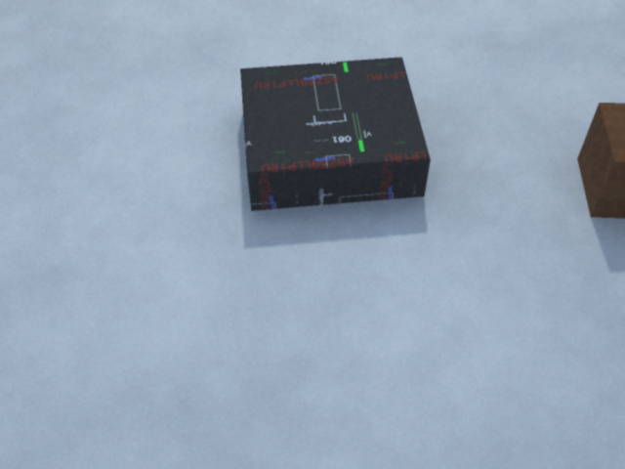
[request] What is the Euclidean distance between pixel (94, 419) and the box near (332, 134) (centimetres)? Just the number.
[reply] 16.6
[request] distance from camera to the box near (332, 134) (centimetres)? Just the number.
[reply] 35.8
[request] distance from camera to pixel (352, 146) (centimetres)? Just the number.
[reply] 35.3
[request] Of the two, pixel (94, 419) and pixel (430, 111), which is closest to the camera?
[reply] pixel (94, 419)
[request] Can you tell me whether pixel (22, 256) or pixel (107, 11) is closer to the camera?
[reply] pixel (22, 256)
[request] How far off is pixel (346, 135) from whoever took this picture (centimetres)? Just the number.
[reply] 35.7
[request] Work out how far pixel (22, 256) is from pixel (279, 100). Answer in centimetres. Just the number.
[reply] 14.3
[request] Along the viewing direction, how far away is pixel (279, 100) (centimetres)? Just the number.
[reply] 37.3
